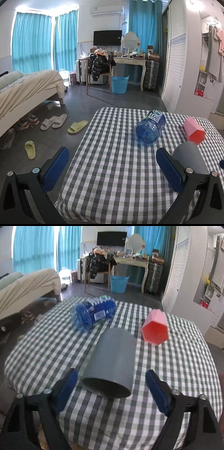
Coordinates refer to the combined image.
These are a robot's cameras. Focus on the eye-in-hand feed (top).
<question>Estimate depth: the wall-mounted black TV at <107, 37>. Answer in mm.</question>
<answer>~2198 millimeters.</answer>
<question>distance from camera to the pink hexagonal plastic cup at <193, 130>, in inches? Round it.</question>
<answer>~10 inches.</answer>
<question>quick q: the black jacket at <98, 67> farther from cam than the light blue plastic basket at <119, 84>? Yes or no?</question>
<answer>No.</answer>
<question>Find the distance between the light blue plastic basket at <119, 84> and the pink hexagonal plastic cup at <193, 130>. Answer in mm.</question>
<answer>~1796 millimeters.</answer>
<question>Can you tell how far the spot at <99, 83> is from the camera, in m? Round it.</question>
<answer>~2.51 meters.</answer>
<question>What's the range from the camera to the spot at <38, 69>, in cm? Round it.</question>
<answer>~241 centimeters.</answer>
